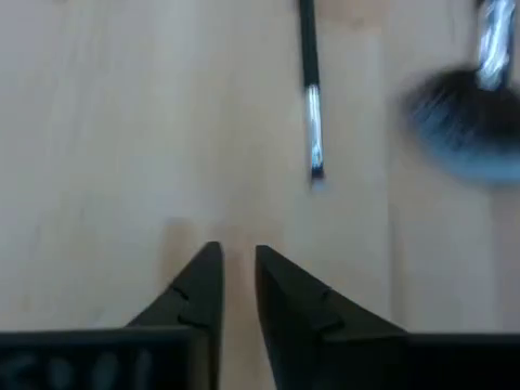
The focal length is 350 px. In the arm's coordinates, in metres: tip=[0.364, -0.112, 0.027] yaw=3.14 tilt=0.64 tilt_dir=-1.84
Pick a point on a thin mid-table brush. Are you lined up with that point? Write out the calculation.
Thin mid-table brush: at (311, 99)
Where the gripper would land if it went straight down: (235, 262)
Gap right in the picture ≈ 0.032 m
Gap up in the picture ≈ 0.064 m
Picture right, in the arm's axes = (cos(yaw), sin(yaw)) = (cos(3.14), sin(3.14)) = (-1.000, 0.002)
Picture up, in the arm's axes = (-sin(yaw), cos(yaw)) = (-0.002, -1.000)
Move = gap right × picture right + gap up × picture up = 0.032 × (-1.000, 0.002) + 0.064 × (-0.002, -1.000) = (-0.032, -0.064) m
Goal = tip + move = (0.364, -0.112) + (-0.032, -0.064) = (0.332, -0.176) m
Distance to move = √((-0.032)² + (-0.064)²) = 0.072 m
Lined up (within 0.02 m)? 0.072 ≥ 0.02, so no
